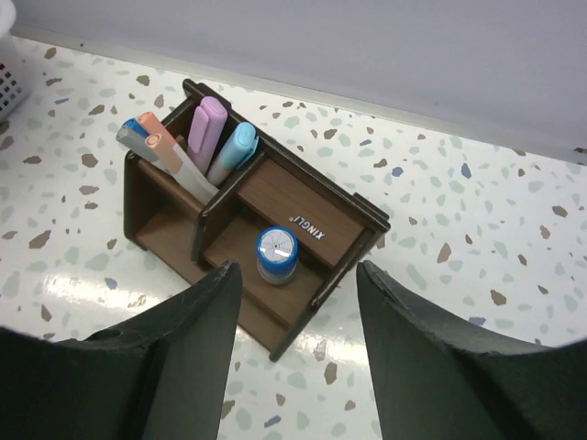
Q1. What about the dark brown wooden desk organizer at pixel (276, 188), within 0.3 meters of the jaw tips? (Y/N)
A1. Y

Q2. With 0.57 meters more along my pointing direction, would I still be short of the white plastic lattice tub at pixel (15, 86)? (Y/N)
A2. N

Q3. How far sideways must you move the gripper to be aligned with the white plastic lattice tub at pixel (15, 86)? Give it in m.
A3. left: 0.324

